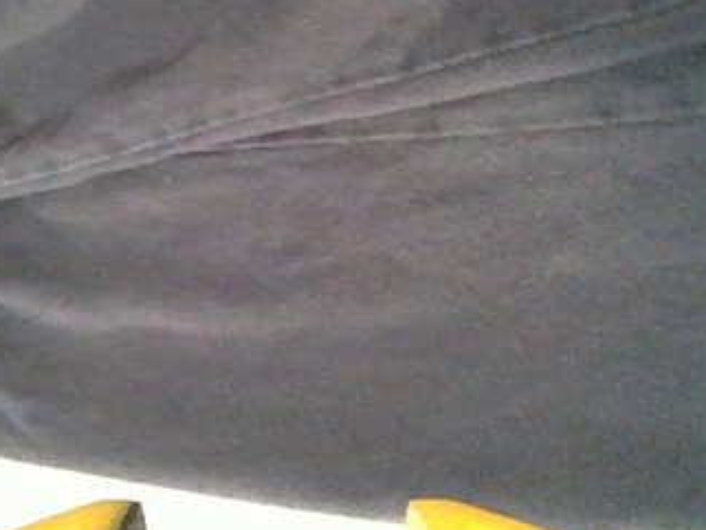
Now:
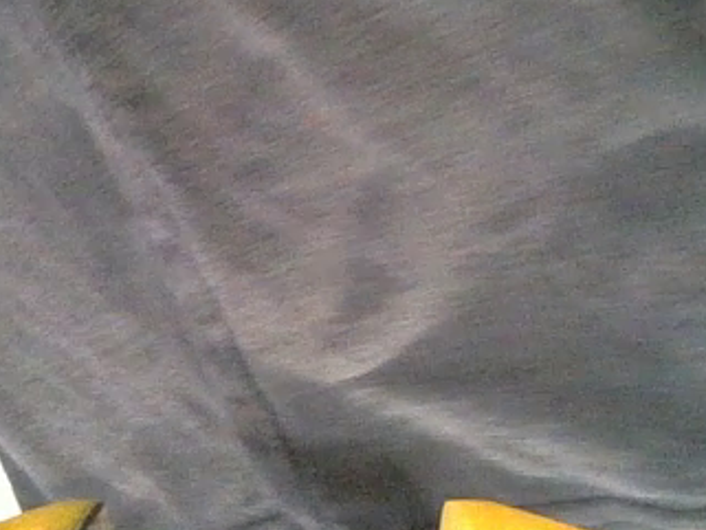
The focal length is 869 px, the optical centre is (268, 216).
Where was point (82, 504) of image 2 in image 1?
on the gripper
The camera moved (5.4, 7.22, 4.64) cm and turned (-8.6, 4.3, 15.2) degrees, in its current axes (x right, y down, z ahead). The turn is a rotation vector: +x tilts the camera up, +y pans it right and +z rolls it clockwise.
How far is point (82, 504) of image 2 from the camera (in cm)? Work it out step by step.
In image 1: it moves with the camera, so can't triangulate
Depth ~ 8.8 cm
